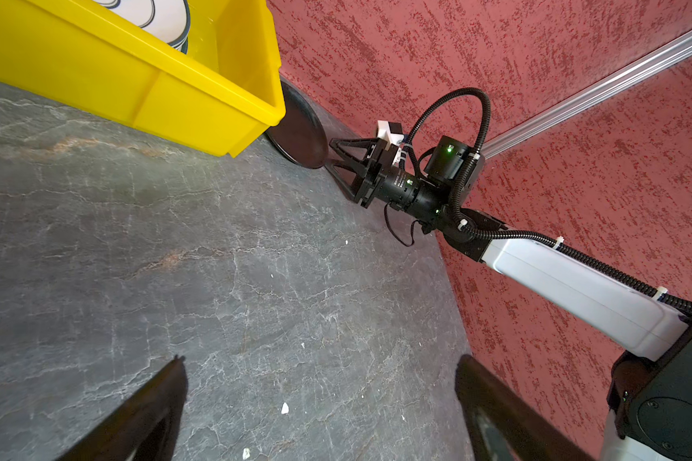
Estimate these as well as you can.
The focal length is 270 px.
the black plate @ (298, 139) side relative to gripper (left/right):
left
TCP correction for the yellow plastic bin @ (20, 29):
178 mm to the left, 108 mm up
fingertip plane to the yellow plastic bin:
134 mm
